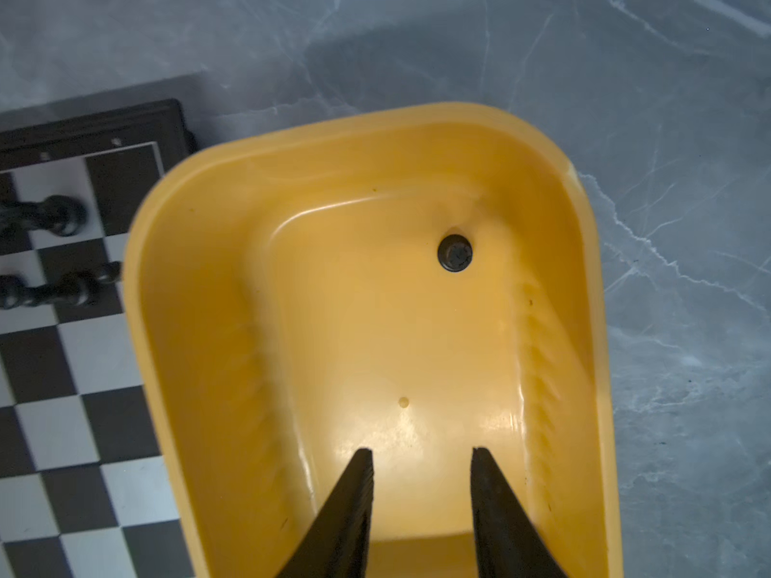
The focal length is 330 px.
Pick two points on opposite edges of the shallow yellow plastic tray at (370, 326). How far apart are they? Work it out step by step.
True size ≈ 16.3 cm
Edge pixels: (140, 367), (605, 335)
Size in the image = √((605 - 140)² + (367 - 335)²) = 466 px
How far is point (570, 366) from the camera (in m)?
0.129
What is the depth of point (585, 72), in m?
0.160
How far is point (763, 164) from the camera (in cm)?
16.3
